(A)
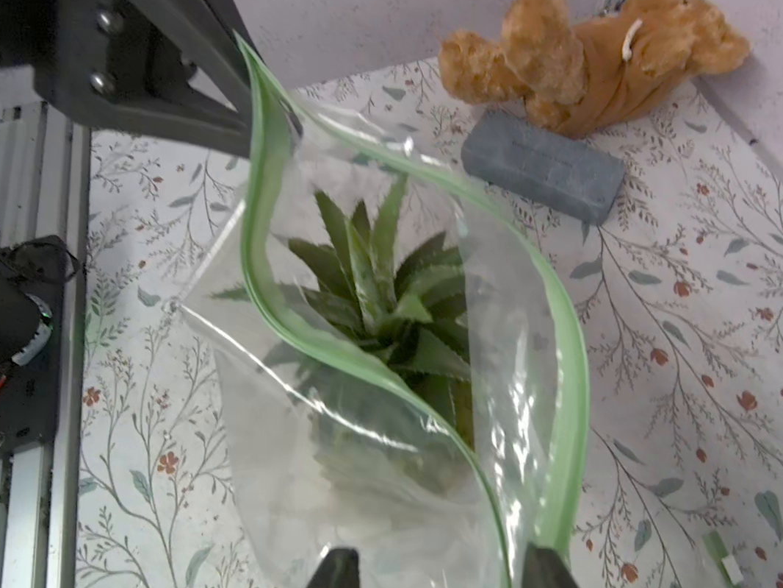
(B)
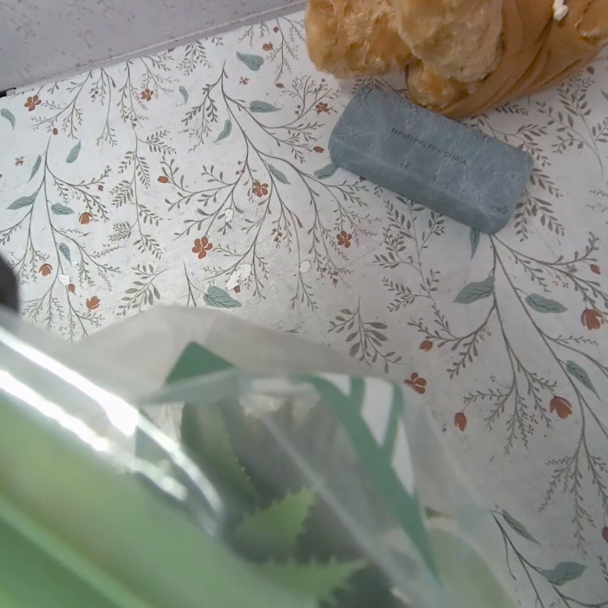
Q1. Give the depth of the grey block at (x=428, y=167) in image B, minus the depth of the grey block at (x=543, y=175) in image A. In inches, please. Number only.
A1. -5.9

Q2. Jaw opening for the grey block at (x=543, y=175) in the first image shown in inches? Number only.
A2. 2.8

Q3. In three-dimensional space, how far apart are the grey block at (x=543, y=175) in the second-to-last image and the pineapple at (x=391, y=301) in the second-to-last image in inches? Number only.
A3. 13.4

